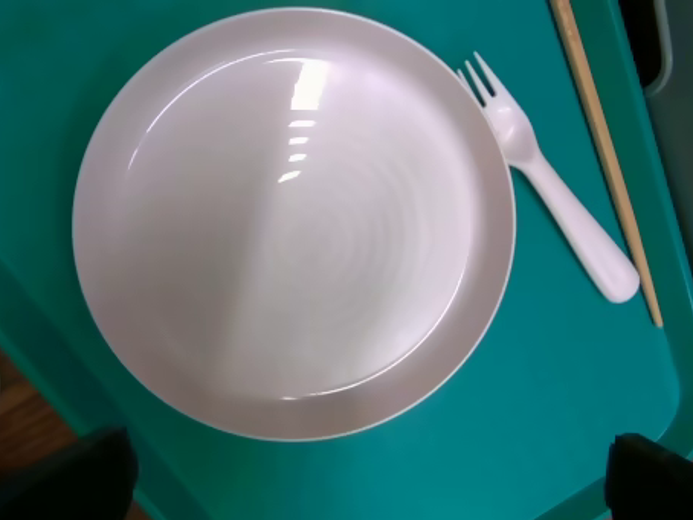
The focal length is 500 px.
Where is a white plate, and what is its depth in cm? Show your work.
Location: (295, 208)
Opposite edges: (74, 224), (513, 224)
Apparent span = 513 − 74 = 439 px
Actual span ≈ 18.3 cm
Depth = focal length × actual span / apparent span = 500 × 18.3 / 439 = 20.8 cm
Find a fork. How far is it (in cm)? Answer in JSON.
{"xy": [603, 258], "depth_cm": 25.9}
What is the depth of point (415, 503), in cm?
28.7
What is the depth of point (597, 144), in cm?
24.8
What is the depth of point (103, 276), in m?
0.20
